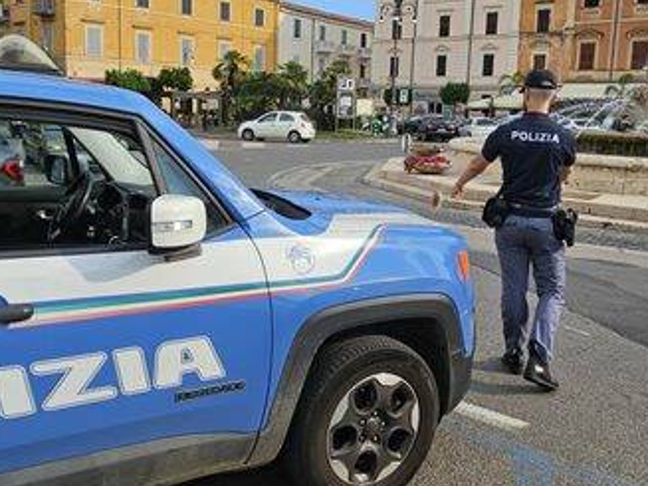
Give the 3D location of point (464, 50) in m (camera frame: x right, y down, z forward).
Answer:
(11.67, -16.07, 55.62)

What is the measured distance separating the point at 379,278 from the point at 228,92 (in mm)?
48244

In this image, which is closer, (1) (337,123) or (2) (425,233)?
(2) (425,233)

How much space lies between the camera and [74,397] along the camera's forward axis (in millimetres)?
2068

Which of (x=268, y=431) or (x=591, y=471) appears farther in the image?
(x=591, y=471)

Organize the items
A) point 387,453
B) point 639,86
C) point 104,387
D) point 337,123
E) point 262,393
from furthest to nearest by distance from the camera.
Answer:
1. point 337,123
2. point 639,86
3. point 387,453
4. point 262,393
5. point 104,387

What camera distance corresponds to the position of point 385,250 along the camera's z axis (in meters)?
2.83

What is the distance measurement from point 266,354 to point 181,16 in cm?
5348

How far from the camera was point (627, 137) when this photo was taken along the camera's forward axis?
14.4 metres

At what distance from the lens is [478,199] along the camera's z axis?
1207 cm

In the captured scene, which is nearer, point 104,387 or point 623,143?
point 104,387

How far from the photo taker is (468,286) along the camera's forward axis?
321 cm

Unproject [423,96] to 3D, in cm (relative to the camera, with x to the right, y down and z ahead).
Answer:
(864, -1292, 5862)

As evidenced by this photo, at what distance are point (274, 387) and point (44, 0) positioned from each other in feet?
167

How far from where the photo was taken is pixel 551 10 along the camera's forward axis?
50748 millimetres

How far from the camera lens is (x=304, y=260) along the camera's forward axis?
8.36 ft

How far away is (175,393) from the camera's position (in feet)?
7.48

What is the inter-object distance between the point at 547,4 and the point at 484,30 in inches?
214

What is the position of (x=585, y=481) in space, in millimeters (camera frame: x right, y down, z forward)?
(1229, 1116, 3288)

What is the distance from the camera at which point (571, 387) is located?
14.4ft

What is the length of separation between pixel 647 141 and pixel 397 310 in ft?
43.7

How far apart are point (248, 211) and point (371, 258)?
56 cm

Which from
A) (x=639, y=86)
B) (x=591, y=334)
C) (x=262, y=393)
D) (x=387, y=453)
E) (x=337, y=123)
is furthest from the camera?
(x=337, y=123)
